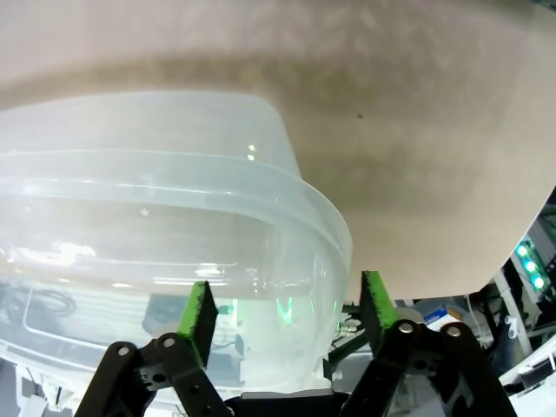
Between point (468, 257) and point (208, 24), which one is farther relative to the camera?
point (468, 257)

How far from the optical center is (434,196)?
193mm

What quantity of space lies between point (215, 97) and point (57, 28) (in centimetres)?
9.7

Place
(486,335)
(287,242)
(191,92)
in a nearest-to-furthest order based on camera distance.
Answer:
(191,92) < (287,242) < (486,335)

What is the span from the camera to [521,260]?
1.449 m

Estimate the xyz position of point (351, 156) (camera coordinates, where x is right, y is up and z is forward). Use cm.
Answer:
(4.1, 3.3, 17.3)

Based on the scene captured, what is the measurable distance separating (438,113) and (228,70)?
11.3cm

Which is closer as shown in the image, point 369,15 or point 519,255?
point 369,15

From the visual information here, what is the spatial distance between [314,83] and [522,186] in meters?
0.175

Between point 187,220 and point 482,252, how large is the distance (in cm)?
24.3

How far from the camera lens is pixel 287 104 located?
0.152m

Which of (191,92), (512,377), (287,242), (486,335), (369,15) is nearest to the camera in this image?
(369,15)

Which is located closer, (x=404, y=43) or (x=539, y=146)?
(x=404, y=43)

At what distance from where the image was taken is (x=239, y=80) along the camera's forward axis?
14.2cm

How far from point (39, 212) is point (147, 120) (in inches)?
5.28

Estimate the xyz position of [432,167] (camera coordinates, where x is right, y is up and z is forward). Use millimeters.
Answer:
(94, 30, 177)

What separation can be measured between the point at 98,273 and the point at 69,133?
13.9 centimetres

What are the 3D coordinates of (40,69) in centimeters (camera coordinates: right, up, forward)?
(-13.3, 8.2, 12.6)

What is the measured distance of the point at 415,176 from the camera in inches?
7.17

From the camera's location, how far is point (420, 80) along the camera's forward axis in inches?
5.50

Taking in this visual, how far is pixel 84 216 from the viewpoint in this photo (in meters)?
0.202

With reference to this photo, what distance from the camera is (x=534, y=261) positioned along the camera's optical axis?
134.1 cm

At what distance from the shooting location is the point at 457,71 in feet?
0.440
